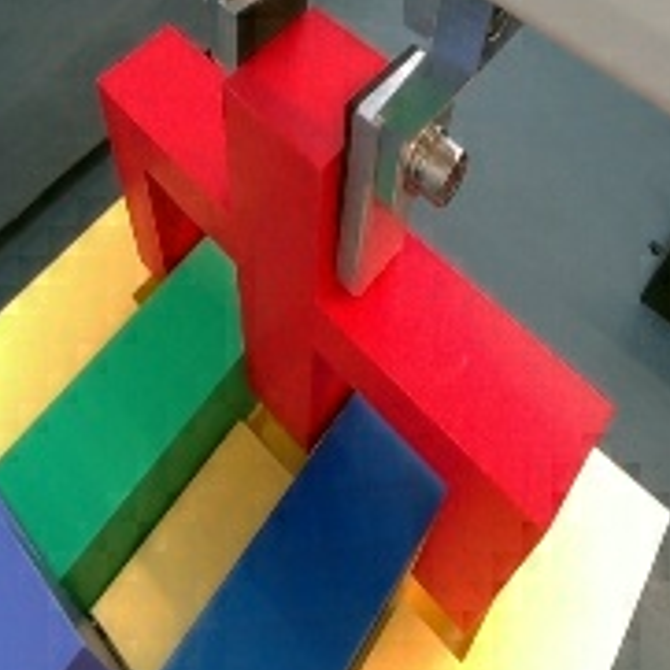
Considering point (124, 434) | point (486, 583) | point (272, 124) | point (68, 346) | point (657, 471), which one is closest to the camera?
point (272, 124)

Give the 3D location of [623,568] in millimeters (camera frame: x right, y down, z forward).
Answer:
(95, 58, 203)

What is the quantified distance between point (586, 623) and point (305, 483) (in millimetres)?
97

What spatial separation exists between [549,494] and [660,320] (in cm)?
22.9

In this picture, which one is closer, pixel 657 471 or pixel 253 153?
pixel 253 153

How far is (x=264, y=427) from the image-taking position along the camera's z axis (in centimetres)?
23.3

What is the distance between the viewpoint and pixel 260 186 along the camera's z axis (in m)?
0.13

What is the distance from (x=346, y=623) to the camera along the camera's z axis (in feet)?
0.53

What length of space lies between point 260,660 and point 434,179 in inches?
4.20

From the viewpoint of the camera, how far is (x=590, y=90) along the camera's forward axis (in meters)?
0.39

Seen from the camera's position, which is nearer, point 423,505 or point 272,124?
point 272,124

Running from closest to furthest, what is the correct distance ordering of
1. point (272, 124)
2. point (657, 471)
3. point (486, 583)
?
point (272, 124) → point (486, 583) → point (657, 471)

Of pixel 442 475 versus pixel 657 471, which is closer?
pixel 442 475

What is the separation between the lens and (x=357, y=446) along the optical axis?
0.607 ft

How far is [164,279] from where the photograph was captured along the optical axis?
20.3cm

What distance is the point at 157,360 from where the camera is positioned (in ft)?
0.62

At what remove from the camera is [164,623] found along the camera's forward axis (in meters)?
0.18

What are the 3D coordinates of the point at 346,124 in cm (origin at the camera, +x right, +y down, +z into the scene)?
(0.2, -3.1, 11.5)

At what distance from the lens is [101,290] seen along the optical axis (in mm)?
231

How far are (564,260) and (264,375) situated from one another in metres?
0.20

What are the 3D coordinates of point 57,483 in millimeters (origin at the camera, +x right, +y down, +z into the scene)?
(-85, 34, 169)

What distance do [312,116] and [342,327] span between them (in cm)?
3.8

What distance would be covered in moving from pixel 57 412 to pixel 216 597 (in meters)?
0.07
